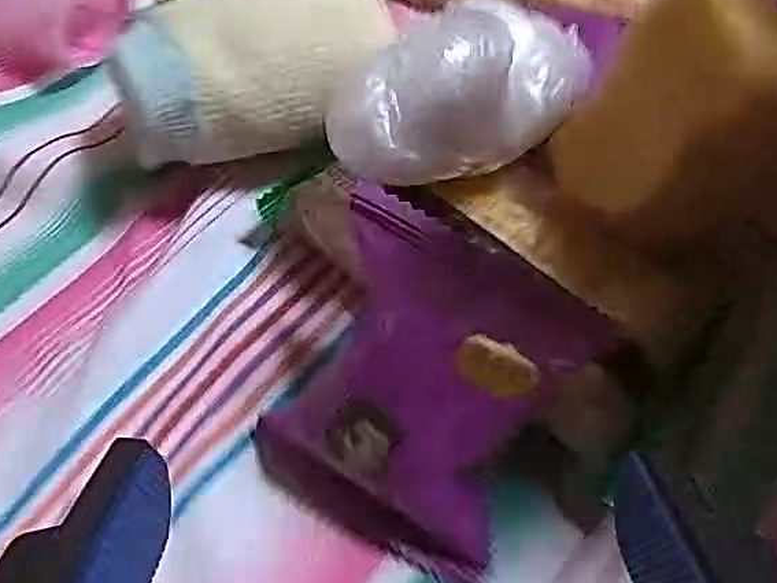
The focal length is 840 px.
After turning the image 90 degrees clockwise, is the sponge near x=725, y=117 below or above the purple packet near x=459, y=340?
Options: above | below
below
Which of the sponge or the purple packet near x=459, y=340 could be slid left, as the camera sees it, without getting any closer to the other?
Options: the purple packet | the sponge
the purple packet
